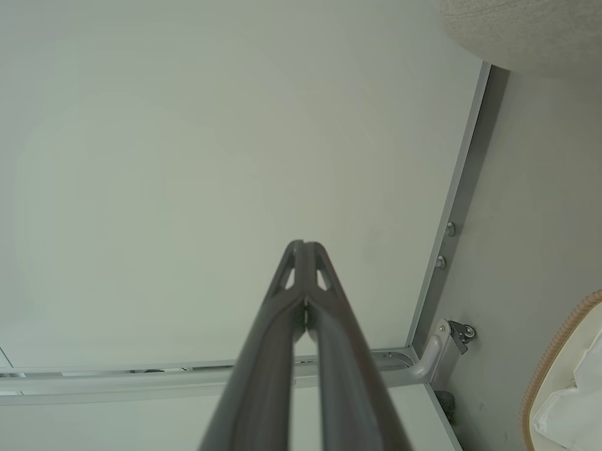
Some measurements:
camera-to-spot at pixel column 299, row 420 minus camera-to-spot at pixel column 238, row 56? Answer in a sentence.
Taking the spot at pixel column 238, row 56 as the reference, the spot at pixel column 299, row 420 is farther away by 17.8 centimeters.
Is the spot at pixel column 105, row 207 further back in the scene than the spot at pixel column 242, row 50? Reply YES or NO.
YES
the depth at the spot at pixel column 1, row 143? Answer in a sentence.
The spot at pixel column 1, row 143 has a depth from the camera of 53.9 centimeters.
